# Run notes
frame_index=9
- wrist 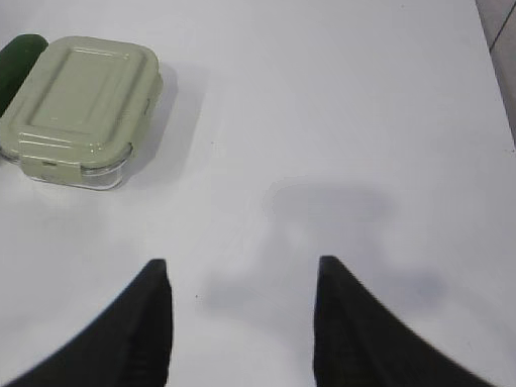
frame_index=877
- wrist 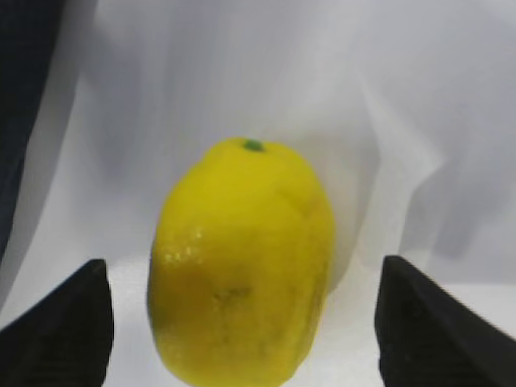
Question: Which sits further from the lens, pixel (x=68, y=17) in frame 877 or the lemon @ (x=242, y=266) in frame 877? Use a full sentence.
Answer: Seen from the camera, of the lemon @ (x=242, y=266) in frame 877 and pixel (x=68, y=17) in frame 877 the further one is pixel (x=68, y=17) in frame 877.

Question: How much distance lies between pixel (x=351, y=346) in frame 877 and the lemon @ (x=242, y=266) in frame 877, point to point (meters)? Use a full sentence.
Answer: A straight line from pixel (x=351, y=346) in frame 877 to the lemon @ (x=242, y=266) in frame 877 would be 0.057 metres long.

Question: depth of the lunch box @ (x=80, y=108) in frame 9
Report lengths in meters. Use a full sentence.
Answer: The camera sees the lunch box @ (x=80, y=108) in frame 9 at a depth of 0.384 metres.

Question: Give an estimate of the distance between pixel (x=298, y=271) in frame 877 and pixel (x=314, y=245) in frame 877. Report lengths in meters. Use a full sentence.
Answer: The estimated distance from pixel (x=314, y=245) in frame 877 to pixel (x=298, y=271) in frame 877 is 0.008 metres.

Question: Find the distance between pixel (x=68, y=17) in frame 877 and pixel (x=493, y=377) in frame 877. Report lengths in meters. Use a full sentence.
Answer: distance from pixel (x=68, y=17) in frame 877 to pixel (x=493, y=377) in frame 877 is roughly 0.173 metres

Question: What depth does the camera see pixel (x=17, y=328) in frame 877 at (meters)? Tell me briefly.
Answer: Pixel (x=17, y=328) in frame 877 sits 0.085 metres from the camera.

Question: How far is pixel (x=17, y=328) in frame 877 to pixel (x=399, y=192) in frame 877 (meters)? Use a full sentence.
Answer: Measured point to point, pixel (x=17, y=328) in frame 877 and pixel (x=399, y=192) in frame 877 are 0.096 metres apart.

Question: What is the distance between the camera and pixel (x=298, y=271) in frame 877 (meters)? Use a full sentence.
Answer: The distance from the camera to pixel (x=298, y=271) in frame 877 is 0.111 metres.

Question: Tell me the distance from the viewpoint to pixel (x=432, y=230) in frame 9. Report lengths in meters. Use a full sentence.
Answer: The camera's distance to pixel (x=432, y=230) in frame 9 comes out to 0.412 metres.

